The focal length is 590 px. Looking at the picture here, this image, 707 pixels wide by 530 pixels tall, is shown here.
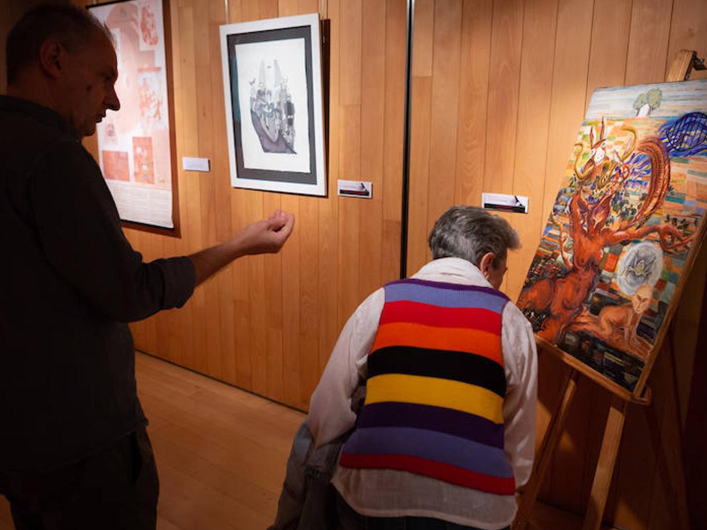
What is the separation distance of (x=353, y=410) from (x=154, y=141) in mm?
2753

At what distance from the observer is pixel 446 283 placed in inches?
56.1

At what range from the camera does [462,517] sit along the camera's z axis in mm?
1266

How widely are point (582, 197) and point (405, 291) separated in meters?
0.84

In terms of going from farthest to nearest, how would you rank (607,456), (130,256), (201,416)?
(201,416)
(607,456)
(130,256)

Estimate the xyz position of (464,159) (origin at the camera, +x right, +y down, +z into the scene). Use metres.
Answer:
(0.48, -0.45, 2.51)

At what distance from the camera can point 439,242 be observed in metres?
1.63

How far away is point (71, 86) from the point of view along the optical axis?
1296 millimetres

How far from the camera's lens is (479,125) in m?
2.44

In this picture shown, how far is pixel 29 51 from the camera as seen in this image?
4.13 feet

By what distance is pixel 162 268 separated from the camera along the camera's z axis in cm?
125

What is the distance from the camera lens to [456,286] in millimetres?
1417

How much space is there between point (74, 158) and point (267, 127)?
2.00 metres

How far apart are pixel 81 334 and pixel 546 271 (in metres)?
1.41

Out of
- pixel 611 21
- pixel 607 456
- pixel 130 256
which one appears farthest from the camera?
pixel 611 21

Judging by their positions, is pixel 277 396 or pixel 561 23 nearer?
pixel 561 23

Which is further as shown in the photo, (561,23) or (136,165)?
(136,165)

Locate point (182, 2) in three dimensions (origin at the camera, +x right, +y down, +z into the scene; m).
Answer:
(-0.95, -1.47, 3.37)

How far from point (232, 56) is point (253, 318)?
4.75 ft

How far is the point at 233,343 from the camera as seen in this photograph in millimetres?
3618

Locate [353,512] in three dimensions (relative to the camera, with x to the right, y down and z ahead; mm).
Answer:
(0, 586, 1387)

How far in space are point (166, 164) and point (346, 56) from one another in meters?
1.45

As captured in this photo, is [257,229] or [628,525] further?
[628,525]
